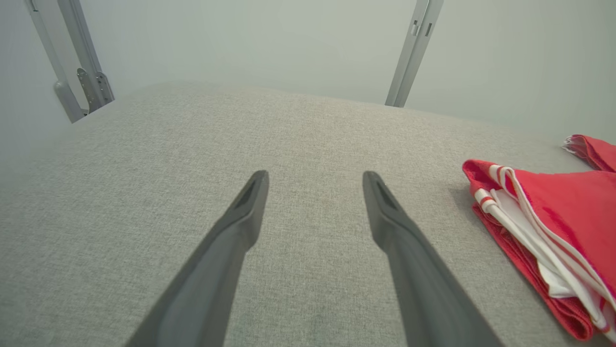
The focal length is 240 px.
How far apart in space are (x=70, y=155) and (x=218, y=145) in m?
0.154

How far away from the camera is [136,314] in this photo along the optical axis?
0.144 meters

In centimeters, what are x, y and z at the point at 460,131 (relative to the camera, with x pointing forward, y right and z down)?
(37.3, 24.6, -5.8)

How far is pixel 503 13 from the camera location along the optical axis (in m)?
0.557

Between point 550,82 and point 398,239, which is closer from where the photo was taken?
point 398,239

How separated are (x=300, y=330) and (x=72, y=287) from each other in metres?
0.156

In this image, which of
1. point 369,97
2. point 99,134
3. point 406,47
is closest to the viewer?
point 99,134

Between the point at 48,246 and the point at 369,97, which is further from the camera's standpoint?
the point at 369,97

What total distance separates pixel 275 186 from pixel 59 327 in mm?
175

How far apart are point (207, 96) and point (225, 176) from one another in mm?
193

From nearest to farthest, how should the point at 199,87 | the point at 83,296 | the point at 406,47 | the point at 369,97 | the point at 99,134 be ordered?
1. the point at 83,296
2. the point at 99,134
3. the point at 199,87
4. the point at 406,47
5. the point at 369,97

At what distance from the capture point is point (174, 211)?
0.200m

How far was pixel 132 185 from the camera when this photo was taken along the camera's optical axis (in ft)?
0.711

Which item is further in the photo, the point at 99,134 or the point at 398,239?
the point at 99,134

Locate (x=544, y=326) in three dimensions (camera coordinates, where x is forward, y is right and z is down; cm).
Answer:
(16.1, 17.4, 11.7)

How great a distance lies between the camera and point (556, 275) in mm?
172

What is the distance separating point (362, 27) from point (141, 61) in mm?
628

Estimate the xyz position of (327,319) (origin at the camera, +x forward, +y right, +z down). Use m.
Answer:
(0.156, 0.013, 0.101)

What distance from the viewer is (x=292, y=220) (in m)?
0.205

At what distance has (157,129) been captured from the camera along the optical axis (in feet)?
0.941

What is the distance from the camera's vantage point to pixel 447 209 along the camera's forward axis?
23.4 centimetres

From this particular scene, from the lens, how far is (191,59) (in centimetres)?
65.3

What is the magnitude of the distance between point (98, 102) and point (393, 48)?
944mm
